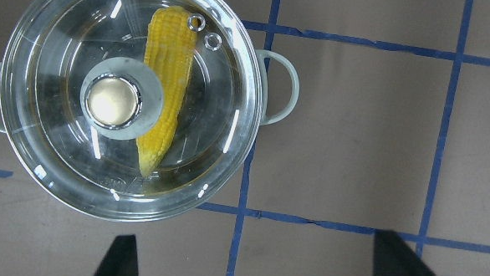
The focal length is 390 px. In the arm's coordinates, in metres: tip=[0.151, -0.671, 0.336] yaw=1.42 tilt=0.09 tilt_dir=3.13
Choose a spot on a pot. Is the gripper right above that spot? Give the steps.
Pot: pixel (85, 96)
Where the gripper would land: (240, 157)
Error right in the image ~ -0.121 m
Error up in the image ~ 0.060 m
Image right, in the arm's axes = (cos(yaw), sin(yaw)) = (cos(1.42), sin(1.42)) = (0.150, 0.989)
Image up, in the arm's axes = (-sin(yaw), cos(yaw)) = (-0.989, 0.150)
Move = error right * image right + error up * image up = -0.121 * (0.150, 0.989) + 0.060 * (-0.989, 0.150) = (-0.077, -0.111) m
Goal = tip + move = (0.151, -0.671) + (-0.077, -0.111) = (0.074, -0.782) m
Length of the move = sqrt((-0.077)**2 + (-0.111)**2) = 0.135 m
Lined up (within 0.02 m)? 0.135 >= 0.02, so no
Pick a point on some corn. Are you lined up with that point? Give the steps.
Corn: pixel (170, 42)
Where the gripper would land: (240, 157)
Error right in the image ~ -0.068 m
Error up in the image ~ 0.113 m
Image right, in the arm's axes = (cos(yaw), sin(yaw)) = (cos(1.42), sin(1.42)) = (0.150, 0.989)
Image up, in the arm's axes = (-sin(yaw), cos(yaw)) = (-0.989, 0.150)
Move = error right * image right + error up * image up = -0.068 * (0.150, 0.989) + 0.113 * (-0.989, 0.150) = (-0.122, -0.050) m
Goal = tip + move = (0.151, -0.671) + (-0.122, -0.050) = (0.029, -0.721) m
Length of the move = sqrt((-0.122)**2 + (-0.050)**2) = 0.132 m
Lined up (within 0.02 m)? 0.132 >= 0.02, so no
